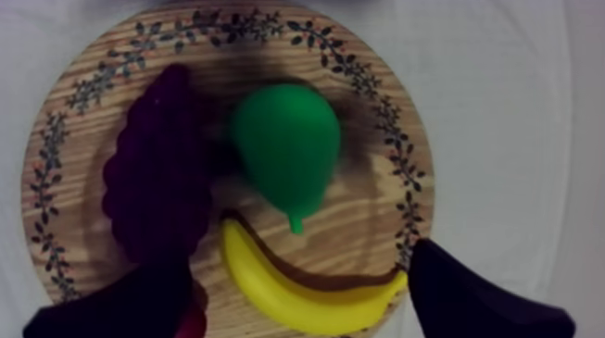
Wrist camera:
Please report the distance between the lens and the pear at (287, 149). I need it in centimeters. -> approx. 19.3 centimeters
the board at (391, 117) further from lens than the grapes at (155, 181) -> yes
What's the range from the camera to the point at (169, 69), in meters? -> approx. 0.192 meters
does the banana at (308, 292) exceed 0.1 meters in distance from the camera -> yes
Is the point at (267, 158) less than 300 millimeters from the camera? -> yes
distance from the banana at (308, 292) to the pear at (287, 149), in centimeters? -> approx. 10.7 centimeters
